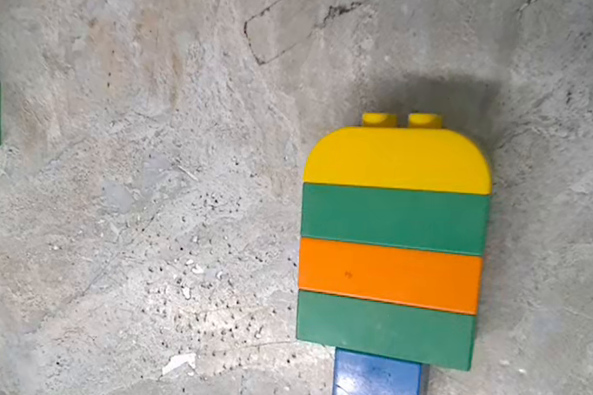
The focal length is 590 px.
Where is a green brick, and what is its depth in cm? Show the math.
Location: (430, 337)
Edge pixels: (296, 317), (473, 343)
Apparent size = sqrt((473 - 296)^2 + (343 - 317)^2) = 179 px
True size ≈ 6.3 cm
Distance from the camera = focal length * true size / apparent size = 590 * 6.3 / 179 = 20.8 cm
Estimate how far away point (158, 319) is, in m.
0.29
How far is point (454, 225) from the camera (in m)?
0.20
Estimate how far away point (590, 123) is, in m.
0.20
